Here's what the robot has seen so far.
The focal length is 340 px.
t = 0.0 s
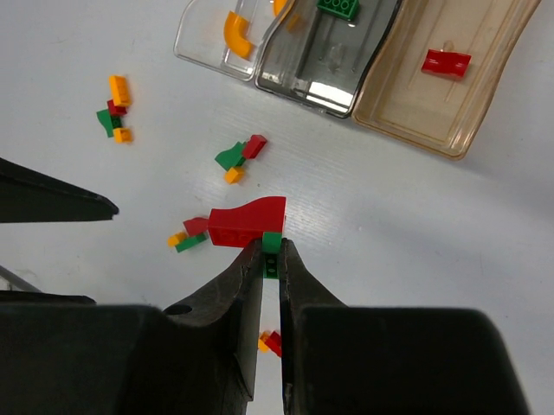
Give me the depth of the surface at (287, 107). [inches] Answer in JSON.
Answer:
{"value_in": 12.8}
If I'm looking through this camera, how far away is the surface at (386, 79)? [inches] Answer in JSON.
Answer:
{"value_in": 11.3}
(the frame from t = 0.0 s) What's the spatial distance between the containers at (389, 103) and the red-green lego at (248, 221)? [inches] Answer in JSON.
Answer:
{"value_in": 8.1}
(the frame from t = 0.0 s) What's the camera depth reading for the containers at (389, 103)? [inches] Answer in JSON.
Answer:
{"value_in": 11.4}
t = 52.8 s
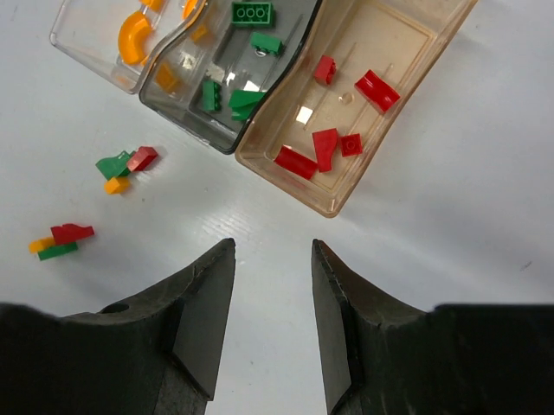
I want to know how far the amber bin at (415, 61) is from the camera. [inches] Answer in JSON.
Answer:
{"value_in": 10.2}
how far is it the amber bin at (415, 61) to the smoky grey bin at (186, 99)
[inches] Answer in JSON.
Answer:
{"value_in": 7.5}
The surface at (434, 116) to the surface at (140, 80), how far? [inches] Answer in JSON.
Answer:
{"value_in": 8.6}
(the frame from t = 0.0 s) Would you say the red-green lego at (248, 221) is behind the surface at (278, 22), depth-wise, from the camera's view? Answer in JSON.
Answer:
{"value": false}
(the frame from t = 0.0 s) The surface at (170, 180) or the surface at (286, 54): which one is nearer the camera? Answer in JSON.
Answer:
{"value": "surface at (286, 54)"}
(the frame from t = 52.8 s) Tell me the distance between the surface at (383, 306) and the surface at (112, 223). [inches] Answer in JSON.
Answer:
{"value_in": 12.3}
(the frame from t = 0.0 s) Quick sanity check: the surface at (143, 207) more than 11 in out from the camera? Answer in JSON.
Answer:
{"value": true}
